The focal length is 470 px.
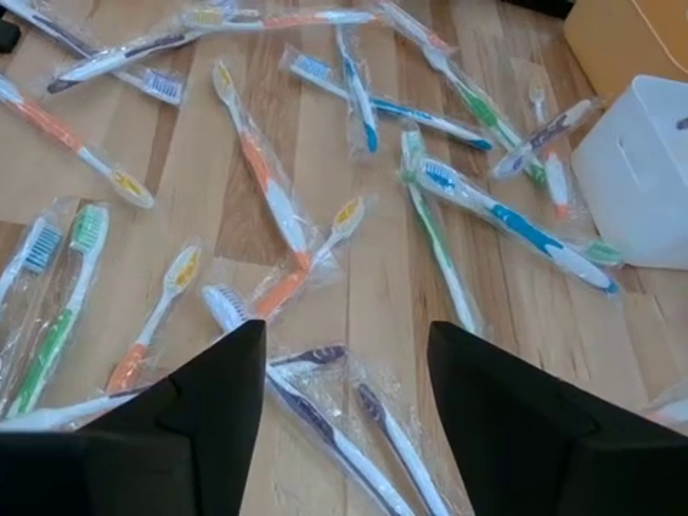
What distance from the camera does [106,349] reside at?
238 millimetres

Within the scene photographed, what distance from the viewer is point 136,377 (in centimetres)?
23.4

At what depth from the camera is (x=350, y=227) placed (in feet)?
1.053

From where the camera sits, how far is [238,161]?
32.7cm

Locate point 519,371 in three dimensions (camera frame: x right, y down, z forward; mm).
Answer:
(29, 19, 80)

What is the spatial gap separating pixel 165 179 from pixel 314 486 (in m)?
0.209

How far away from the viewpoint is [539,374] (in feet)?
0.261

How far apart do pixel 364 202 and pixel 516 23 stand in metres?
0.350

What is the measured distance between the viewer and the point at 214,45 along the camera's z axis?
0.376 meters

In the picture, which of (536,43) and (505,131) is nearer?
(505,131)

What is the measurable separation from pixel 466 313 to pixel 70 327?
243 mm

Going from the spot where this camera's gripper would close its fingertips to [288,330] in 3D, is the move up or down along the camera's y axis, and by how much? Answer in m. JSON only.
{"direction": "down", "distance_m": 0.024}

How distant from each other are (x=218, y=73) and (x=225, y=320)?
0.208 m

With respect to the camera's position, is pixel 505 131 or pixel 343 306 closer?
pixel 343 306

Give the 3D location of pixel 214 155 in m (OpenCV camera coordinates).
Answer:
(-0.092, -0.072, 0.323)

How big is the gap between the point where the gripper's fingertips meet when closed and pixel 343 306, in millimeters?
188

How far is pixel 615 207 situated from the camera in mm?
387

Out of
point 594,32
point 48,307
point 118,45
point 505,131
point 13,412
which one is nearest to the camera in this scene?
point 13,412

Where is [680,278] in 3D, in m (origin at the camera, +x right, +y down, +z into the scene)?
(0.280, 0.018, 0.411)

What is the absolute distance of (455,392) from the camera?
9.2 cm

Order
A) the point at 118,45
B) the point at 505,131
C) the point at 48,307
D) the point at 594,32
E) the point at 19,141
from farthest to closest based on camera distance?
the point at 594,32 > the point at 505,131 > the point at 118,45 > the point at 19,141 > the point at 48,307

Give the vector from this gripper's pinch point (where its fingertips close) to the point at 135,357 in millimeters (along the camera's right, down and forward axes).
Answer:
(-113, 34, 130)

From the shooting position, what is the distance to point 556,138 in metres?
0.437

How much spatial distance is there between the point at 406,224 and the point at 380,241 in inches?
1.13

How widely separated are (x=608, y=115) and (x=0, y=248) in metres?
0.458

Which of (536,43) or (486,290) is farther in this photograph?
(536,43)

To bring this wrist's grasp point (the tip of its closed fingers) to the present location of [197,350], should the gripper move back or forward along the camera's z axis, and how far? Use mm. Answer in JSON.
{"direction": "forward", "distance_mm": 143}
